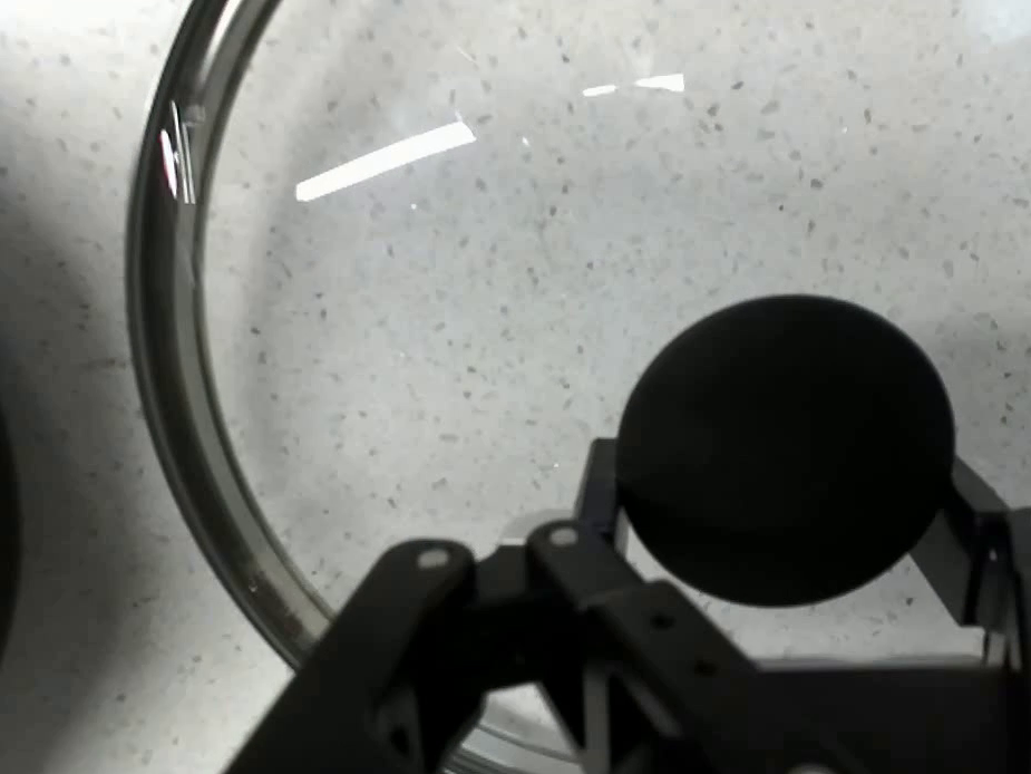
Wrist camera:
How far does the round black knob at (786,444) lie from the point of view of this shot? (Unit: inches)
5.6 inches.

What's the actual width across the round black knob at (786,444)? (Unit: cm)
5.9 centimeters.

